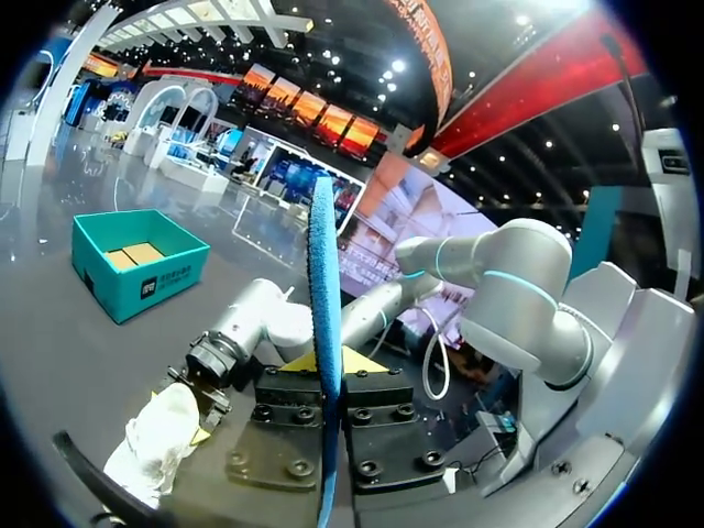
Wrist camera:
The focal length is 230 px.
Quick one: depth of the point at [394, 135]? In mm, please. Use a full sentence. The distance between the lens and the point at [394, 135] is 6332 mm.
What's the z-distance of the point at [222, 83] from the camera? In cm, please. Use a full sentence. The camera is separated from the point at [222, 83] by 485 cm.
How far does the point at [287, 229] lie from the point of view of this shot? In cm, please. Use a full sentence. Along the camera's viewing axis, the point at [287, 229] is 541 cm out.
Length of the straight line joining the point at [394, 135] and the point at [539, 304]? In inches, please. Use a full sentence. The Euclidean distance from the point at [394, 135] to the point at [539, 304] measures 293 in.
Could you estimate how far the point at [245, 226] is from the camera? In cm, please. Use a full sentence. The range from the camera to the point at [245, 226] is 415 cm.
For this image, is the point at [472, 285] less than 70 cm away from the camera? Yes
